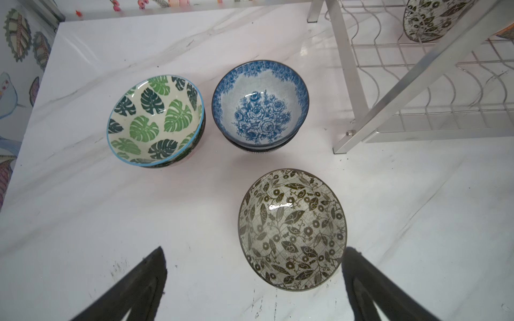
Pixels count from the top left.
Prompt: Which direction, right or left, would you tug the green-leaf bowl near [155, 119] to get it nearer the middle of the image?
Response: right

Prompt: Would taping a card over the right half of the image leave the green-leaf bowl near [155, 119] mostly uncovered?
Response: yes

